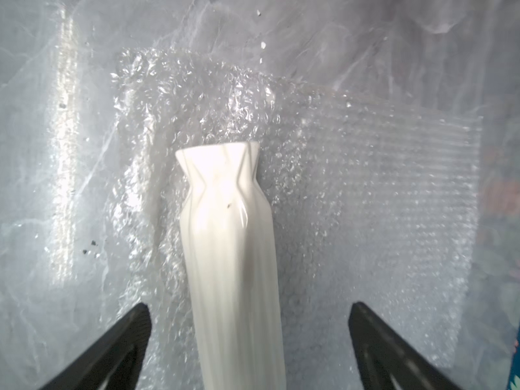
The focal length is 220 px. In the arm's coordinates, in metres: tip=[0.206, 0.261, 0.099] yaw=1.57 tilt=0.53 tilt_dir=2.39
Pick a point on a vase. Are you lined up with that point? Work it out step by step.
Vase: pixel (233, 253)
Going straight down, the gripper lands at: (223, 282)
Gap right in the image ~ 0.005 m
Gap up in the image ~ 0.016 m
Image right, in the arm's axes = (cos(yaw), sin(yaw)) = (cos(1.57), sin(1.57)) = (0.001, 1.000)
Image up, in the arm's axes = (-sin(yaw), cos(yaw)) = (-1.000, 0.001)
Move = gap right * image right + gap up * image up = 0.005 * (0.001, 1.000) + 0.016 * (-1.000, 0.001) = (-0.016, 0.005) m
Target = tip + move = (0.206, 0.261) + (-0.016, 0.005) = (0.190, 0.266) m
Length of the move = sqrt((-0.016)**2 + 0.005**2) = 0.017 m
Lined up (within 0.02 m)? 0.017 < 0.02, so yes
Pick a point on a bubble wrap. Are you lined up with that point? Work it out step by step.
Bubble wrap: pixel (361, 203)
Going straight down, the gripper lands at: (223, 282)
Gap right in the image ~ 0.164 m
Gap up in the image ~ 0.028 m
Image right, in the arm's axes = (cos(yaw), sin(yaw)) = (cos(1.57), sin(1.57)) = (0.001, 1.000)
Image up, in the arm's axes = (-sin(yaw), cos(yaw)) = (-1.000, 0.001)
Move = gap right * image right + gap up * image up = 0.164 * (0.001, 1.000) + 0.028 * (-1.000, 0.001) = (-0.028, 0.164) m
Target = tip + move = (0.206, 0.261) + (-0.028, 0.164) = (0.178, 0.425) m
Length of the move = sqrt((-0.028)**2 + 0.164**2) = 0.166 m
Lined up (within 0.02 m)? 0.166 >= 0.02, so no
